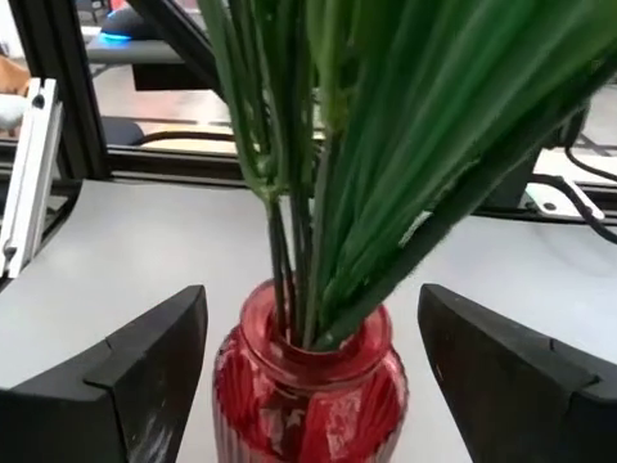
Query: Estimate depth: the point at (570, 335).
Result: Approx. 26.8 cm.
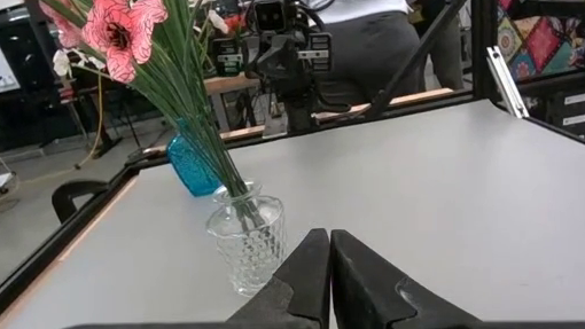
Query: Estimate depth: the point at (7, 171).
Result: Approx. 408.3 cm.
